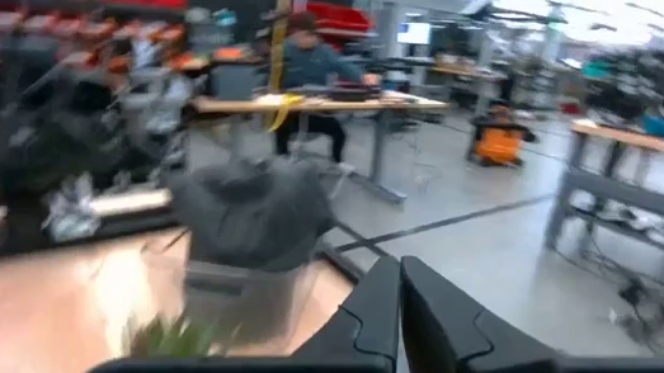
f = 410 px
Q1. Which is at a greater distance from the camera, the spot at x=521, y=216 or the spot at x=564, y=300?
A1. The spot at x=521, y=216

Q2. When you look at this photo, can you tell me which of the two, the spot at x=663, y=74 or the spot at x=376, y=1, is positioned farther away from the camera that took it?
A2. The spot at x=376, y=1

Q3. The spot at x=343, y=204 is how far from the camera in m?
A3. 3.12 meters

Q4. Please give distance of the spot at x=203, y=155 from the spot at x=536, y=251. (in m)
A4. 2.74 meters

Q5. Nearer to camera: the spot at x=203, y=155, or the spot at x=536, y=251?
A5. The spot at x=536, y=251

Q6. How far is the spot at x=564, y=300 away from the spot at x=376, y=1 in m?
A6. 4.68 meters

